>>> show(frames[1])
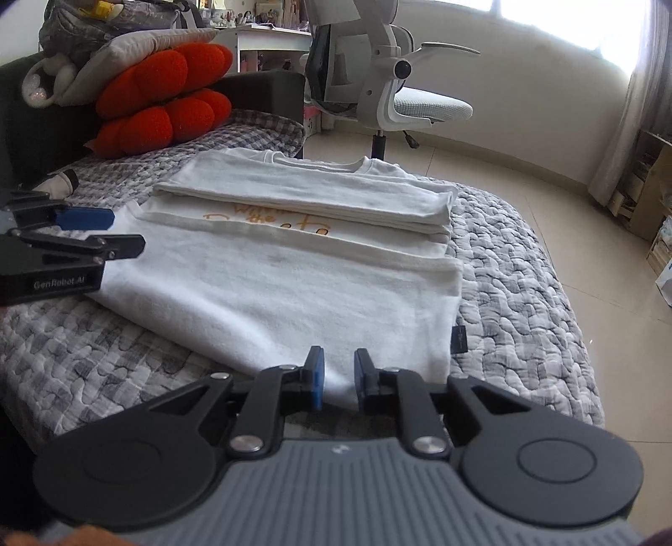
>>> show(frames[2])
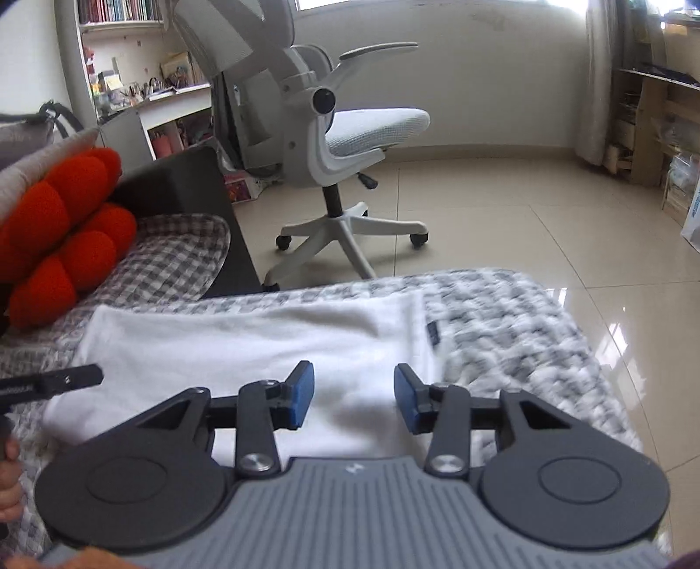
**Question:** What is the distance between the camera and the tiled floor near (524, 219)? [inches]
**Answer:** Close to 46.0 inches.

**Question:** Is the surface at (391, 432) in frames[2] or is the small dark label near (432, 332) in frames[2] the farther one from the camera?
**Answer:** The small dark label near (432, 332) in frames[2] is deeper.

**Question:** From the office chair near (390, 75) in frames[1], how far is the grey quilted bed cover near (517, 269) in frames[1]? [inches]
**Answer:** Straight line: 25.3 inches.

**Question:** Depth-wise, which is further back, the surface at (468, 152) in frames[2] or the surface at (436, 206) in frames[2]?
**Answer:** It would be the surface at (468, 152) in frames[2].

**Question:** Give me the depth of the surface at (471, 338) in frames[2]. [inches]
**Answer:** Close to 9.3 inches.

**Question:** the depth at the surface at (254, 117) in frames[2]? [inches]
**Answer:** 26.5 inches.

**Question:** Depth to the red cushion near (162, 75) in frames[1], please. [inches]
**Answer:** The red cushion near (162, 75) in frames[1] sits about 19.0 inches away.

